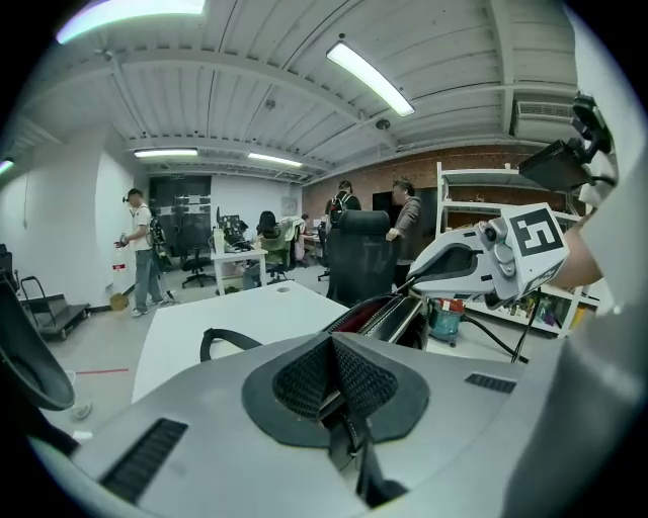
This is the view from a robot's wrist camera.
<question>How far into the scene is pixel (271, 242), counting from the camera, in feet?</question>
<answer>approx. 6.3 feet</answer>
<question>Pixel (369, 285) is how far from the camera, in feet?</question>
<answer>approx. 3.3 feet</answer>
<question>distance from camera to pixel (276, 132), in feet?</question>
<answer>approx. 7.5 feet</answer>
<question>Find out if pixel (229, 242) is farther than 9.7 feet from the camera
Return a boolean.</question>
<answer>false</answer>
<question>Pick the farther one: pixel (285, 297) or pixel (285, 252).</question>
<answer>pixel (285, 252)</answer>
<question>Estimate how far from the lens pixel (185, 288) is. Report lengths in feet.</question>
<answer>approx. 7.0 feet</answer>
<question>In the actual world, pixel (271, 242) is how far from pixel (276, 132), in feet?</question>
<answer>approx. 7.1 feet</answer>
